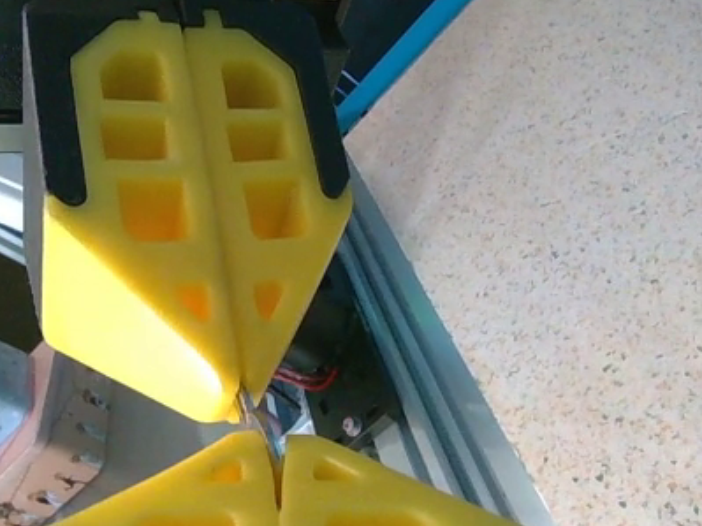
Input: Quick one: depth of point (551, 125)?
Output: about 0.510 metres
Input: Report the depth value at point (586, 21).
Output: about 0.536 metres
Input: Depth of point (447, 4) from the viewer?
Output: about 0.719 metres
